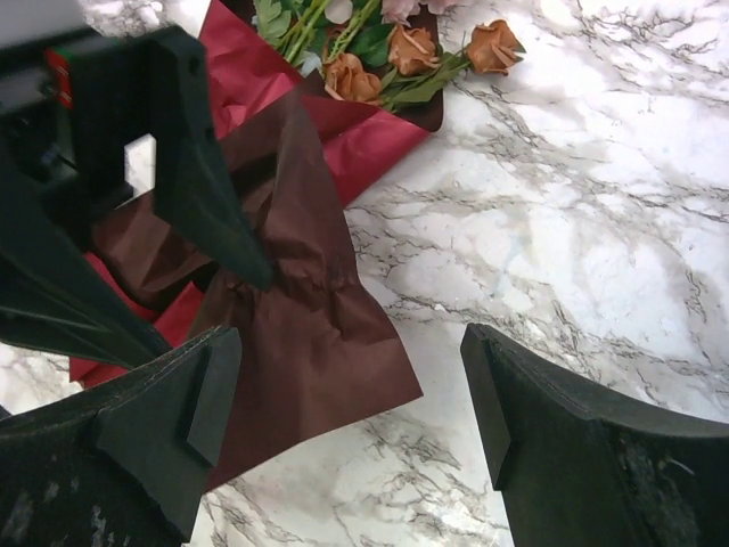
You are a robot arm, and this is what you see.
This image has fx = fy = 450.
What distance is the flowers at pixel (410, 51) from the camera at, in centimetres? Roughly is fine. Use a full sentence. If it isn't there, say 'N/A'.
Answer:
As far as I can tell, the flowers at pixel (410, 51) are 37 cm from the camera.
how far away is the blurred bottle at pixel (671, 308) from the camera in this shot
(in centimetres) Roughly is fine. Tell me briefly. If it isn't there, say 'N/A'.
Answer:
N/A
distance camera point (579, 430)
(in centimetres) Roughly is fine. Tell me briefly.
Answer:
The depth of point (579, 430) is 7 cm.
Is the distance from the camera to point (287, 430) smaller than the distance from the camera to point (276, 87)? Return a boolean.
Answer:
true
